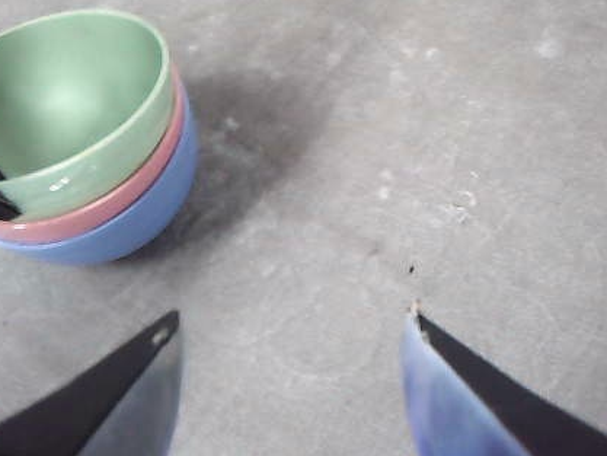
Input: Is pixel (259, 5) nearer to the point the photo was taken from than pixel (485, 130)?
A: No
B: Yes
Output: A
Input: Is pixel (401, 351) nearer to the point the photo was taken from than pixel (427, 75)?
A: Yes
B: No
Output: A
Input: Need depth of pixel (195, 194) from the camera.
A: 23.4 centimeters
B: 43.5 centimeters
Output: B
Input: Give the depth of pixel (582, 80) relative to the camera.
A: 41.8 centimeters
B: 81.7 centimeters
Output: A
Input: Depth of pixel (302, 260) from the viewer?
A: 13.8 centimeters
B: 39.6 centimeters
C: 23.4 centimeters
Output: B
